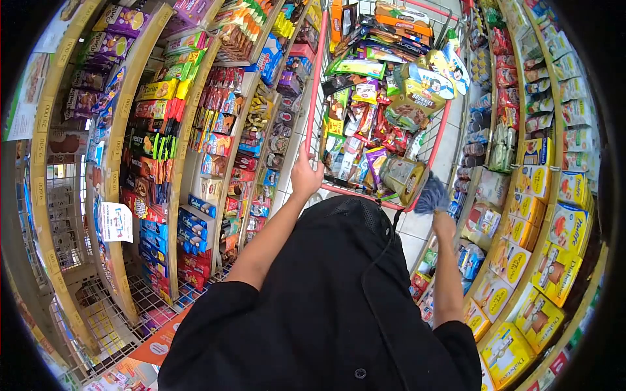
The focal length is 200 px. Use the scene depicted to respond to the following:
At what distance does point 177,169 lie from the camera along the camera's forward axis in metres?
0.472

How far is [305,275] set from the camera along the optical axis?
0.273m

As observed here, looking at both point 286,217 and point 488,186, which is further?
point 488,186

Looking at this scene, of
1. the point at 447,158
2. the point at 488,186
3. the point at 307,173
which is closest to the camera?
the point at 307,173

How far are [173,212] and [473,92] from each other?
1644 mm

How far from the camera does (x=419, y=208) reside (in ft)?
2.010

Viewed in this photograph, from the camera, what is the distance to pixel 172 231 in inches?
20.23

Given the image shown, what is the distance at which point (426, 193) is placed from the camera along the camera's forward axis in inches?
23.09

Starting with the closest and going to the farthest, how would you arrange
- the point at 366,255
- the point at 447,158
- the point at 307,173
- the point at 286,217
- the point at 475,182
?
1. the point at 366,255
2. the point at 286,217
3. the point at 307,173
4. the point at 475,182
5. the point at 447,158

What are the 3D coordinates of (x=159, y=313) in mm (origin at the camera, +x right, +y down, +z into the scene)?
(-522, 420, 478)

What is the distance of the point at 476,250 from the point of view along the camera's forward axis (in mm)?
620

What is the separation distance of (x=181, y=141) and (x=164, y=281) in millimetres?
486

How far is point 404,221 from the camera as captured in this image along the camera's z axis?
116.0cm

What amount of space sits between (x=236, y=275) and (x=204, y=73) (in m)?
0.516

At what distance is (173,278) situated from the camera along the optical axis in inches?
20.97

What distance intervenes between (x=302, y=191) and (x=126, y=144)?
0.585 metres

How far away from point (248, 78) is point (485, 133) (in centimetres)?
115.4

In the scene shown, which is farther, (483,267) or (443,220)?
(483,267)

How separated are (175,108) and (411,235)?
1.334 metres

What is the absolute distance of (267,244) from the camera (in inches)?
14.74

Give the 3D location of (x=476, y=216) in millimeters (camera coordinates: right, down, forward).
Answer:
(807, 100, 697)

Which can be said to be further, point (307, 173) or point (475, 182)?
point (475, 182)

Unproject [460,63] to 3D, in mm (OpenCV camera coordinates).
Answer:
(353, -303, 281)
